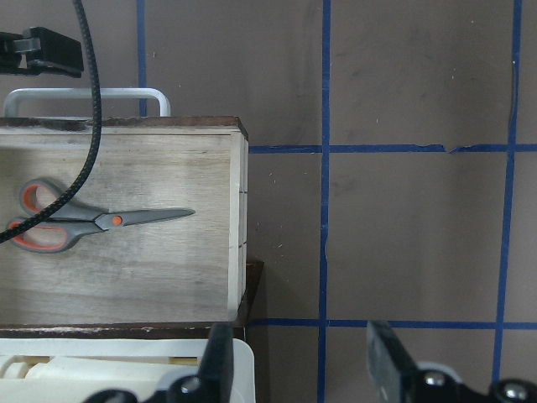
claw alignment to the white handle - 30.2 centimetres left, 14.7 centimetres up
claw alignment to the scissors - 22.4 centimetres left, 1.1 centimetres up
